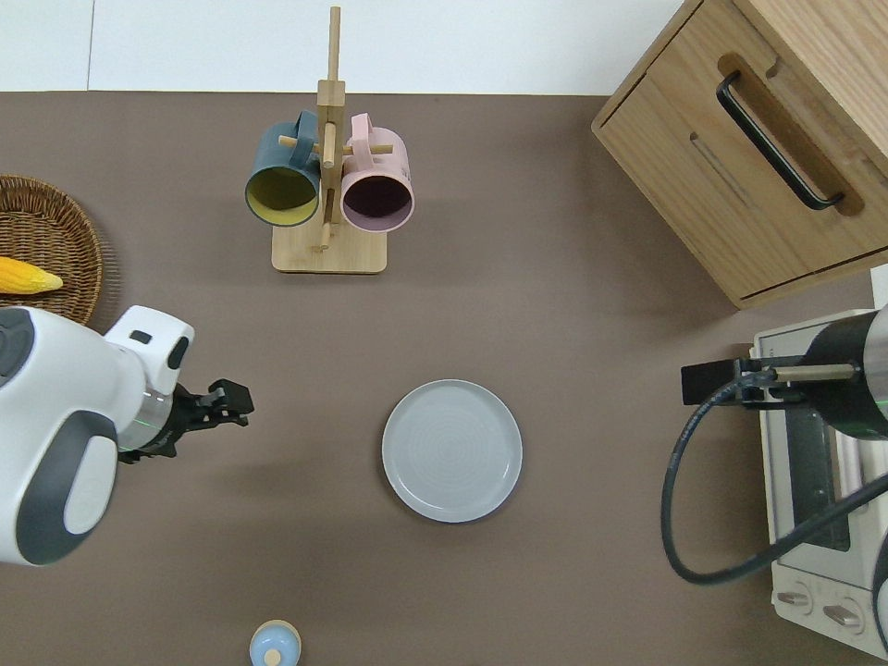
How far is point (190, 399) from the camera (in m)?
0.63
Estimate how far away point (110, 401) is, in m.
0.50
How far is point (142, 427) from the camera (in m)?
0.55
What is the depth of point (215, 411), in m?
0.68
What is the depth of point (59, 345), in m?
0.44
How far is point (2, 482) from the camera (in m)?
0.42
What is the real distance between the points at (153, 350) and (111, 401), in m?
0.07
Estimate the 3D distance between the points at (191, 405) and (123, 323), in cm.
10.7
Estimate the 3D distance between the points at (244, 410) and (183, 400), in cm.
8.1
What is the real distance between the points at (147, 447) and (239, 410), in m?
0.10
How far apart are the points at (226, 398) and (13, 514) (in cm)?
24.9
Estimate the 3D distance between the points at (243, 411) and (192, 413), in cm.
6.0
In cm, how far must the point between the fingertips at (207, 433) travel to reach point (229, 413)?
6.9
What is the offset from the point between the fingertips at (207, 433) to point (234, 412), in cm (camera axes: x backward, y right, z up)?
5.2, 4.1, 3.1
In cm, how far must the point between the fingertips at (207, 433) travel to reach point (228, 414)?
7.4
